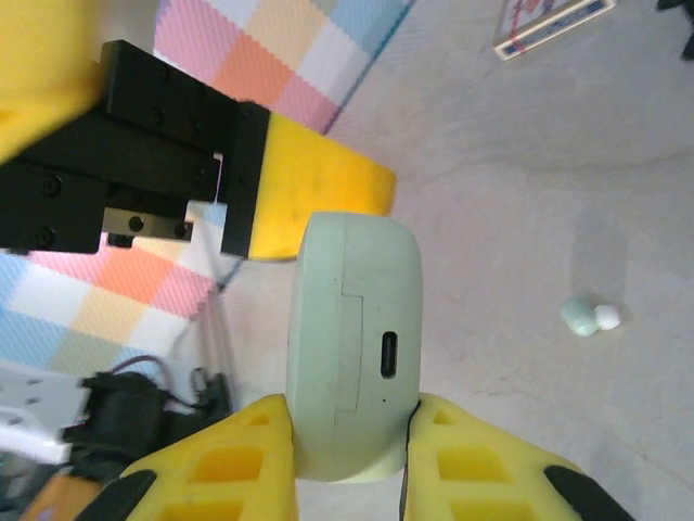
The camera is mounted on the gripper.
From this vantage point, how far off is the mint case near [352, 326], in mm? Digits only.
81
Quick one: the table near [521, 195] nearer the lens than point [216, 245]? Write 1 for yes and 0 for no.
1
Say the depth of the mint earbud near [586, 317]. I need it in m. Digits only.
0.212
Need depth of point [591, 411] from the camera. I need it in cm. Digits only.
20.3
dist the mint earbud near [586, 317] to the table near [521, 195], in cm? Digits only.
10.9
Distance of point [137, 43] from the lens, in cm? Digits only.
15.2
